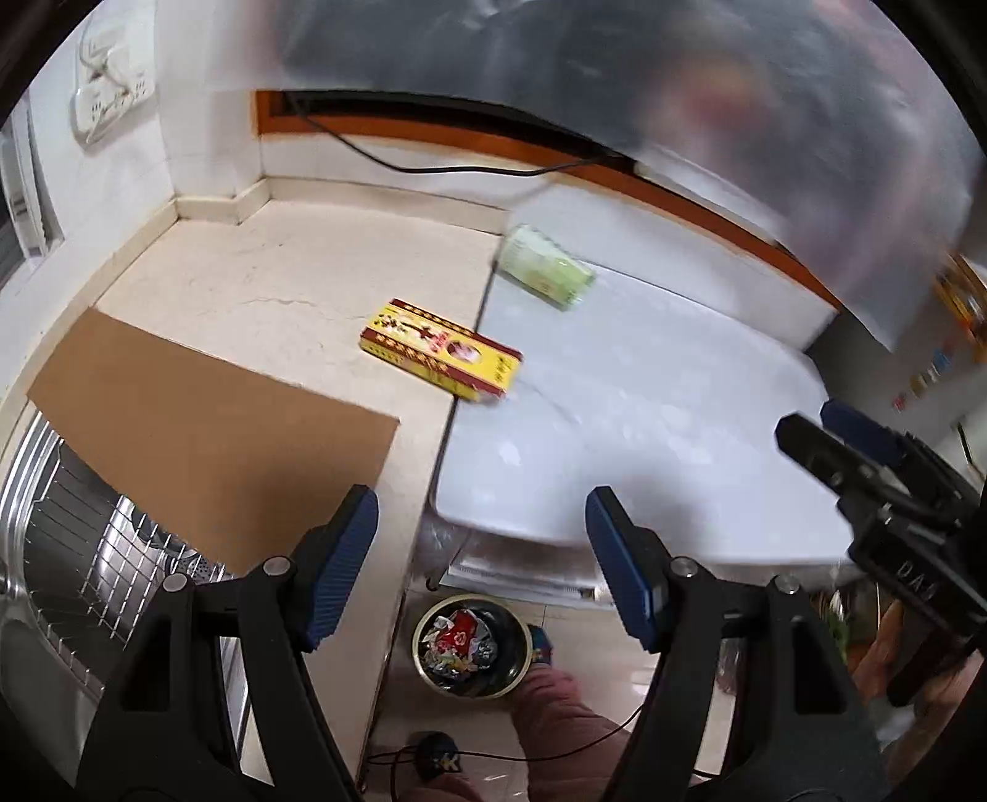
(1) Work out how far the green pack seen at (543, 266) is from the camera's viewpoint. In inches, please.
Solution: Roughly 18.0 inches
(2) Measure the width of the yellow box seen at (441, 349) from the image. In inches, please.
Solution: Roughly 2.7 inches
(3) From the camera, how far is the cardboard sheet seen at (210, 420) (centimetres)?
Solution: Roughly 30.1 centimetres
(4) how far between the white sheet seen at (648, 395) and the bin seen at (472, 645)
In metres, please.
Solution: Roughly 0.825 metres
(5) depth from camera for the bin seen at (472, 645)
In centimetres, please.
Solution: Roughly 86.0 centimetres
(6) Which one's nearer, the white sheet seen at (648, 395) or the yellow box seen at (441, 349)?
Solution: The yellow box
